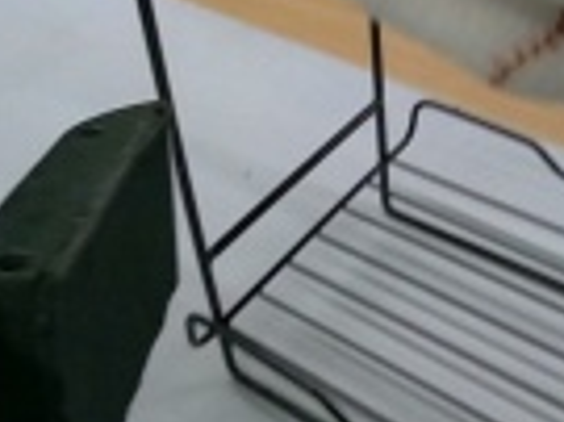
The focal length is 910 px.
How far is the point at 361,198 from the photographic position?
1.376ft

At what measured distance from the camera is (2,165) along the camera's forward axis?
46.8cm

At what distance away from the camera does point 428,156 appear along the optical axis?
1.423 feet

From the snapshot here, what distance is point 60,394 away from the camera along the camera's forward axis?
73 mm

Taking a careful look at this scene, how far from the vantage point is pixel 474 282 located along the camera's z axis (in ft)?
1.240

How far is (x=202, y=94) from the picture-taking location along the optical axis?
49.1 centimetres

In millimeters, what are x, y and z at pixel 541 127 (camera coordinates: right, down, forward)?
(137, -44, 468)

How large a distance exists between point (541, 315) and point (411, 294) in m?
0.053

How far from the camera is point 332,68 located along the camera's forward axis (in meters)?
0.494

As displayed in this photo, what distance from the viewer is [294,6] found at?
1.904 feet

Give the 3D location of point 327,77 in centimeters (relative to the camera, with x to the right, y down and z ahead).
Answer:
(2.6, -7.3, 48.9)

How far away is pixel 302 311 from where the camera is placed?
1.242 ft

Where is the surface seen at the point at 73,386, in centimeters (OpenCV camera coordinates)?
(-1.6, 1.3, 7.5)
